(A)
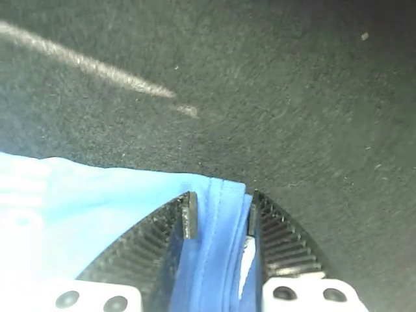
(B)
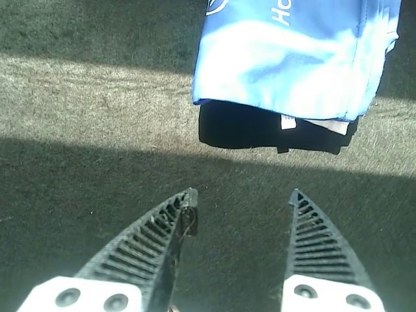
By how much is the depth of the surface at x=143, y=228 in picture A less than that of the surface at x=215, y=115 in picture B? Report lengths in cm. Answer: 20.6
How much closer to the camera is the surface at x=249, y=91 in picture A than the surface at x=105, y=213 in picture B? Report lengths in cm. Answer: 14.0
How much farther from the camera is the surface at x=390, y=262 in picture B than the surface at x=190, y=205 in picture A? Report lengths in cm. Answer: 19.7
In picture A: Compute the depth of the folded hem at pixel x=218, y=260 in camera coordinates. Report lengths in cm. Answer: 13.2
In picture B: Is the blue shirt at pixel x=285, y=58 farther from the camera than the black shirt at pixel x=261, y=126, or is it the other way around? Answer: black shirt
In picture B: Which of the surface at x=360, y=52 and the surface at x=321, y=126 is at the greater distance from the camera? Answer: surface at x=321, y=126
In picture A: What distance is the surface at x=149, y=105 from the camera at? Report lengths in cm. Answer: 14.3
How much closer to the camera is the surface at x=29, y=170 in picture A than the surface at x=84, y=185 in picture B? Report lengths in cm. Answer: 14.8
